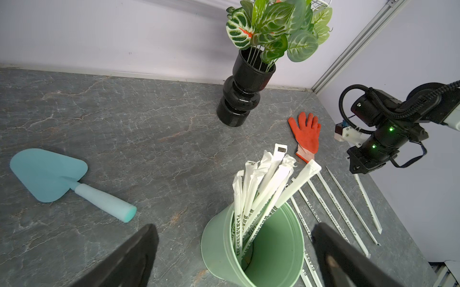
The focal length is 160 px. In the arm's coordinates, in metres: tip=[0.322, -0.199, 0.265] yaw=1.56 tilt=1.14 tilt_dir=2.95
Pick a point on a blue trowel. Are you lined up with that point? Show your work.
Blue trowel: at (49, 176)
Spot straight below the gripper: (181, 257)
Error right in the picture ≈ -0.234 m
Error up in the picture ≈ 0.101 m
Picture right, in the arm's axes = (cos(yaw), sin(yaw)) = (cos(1.56), sin(1.56)) = (0.011, 1.000)
Picture up, in the arm's axes = (-sin(yaw), cos(yaw)) = (-1.000, 0.011)
Move = error right × picture right + error up × picture up = -0.234 × (0.011, 1.000) + 0.101 × (-1.000, 0.011) = (-0.104, -0.233) m
Goal = tip + move = (0.322, -0.199) + (-0.104, -0.233) = (0.218, -0.432) m
Distance to move = √((-0.104)² + (-0.233)²) = 0.255 m
Lined up (within 0.02 m)? 0.255 ≥ 0.02, so no
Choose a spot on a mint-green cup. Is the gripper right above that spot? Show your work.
Mint-green cup: at (224, 243)
Spot straight below the gripper: (181, 257)
Error right in the picture ≈ 0.034 m
Error up in the picture ≈ 0.007 m
Picture right, in the arm's axes = (cos(yaw), sin(yaw)) = (cos(1.56), sin(1.56)) = (0.011, 1.000)
Picture up, in the arm's axes = (-sin(yaw), cos(yaw)) = (-1.000, 0.011)
Move = error right × picture right + error up × picture up = 0.034 × (0.011, 1.000) + 0.007 × (-1.000, 0.011) = (-0.007, 0.034) m
Goal = tip + move = (0.322, -0.199) + (-0.007, 0.034) = (0.315, -0.165) m
Distance to move = √((-0.007)² + 0.034²) = 0.035 m
Lined up (within 0.02 m)? 0.035 ≥ 0.02, so no
